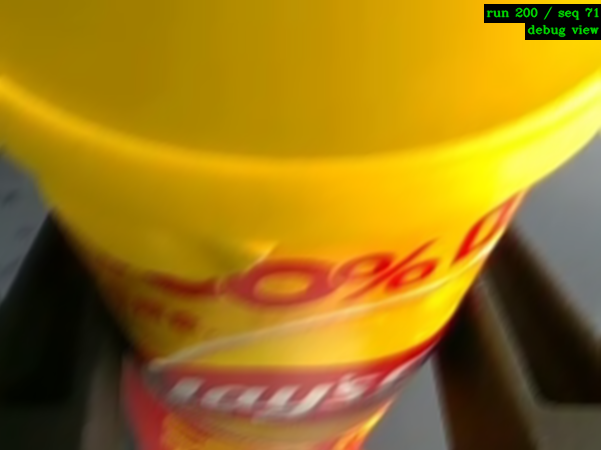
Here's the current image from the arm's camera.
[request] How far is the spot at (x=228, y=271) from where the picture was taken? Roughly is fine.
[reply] about 7 centimeters
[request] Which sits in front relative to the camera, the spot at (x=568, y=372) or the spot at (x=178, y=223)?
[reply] the spot at (x=178, y=223)
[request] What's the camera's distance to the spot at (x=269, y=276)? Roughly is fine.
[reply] about 7 centimeters
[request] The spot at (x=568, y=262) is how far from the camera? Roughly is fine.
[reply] about 29 centimeters
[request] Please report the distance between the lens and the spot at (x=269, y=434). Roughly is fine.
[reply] about 11 centimeters
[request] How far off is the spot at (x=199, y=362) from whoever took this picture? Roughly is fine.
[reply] about 9 centimeters
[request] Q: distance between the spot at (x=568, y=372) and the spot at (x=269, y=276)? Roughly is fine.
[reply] about 4 centimeters
